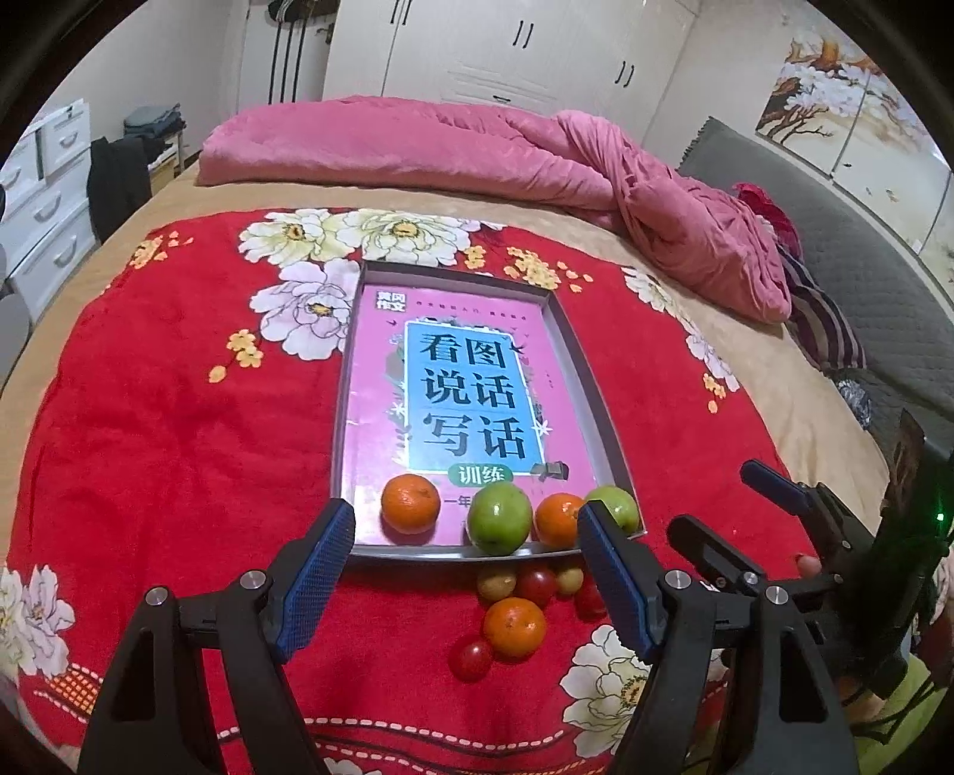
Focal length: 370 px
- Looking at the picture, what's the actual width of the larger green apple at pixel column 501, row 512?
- 1.6 inches
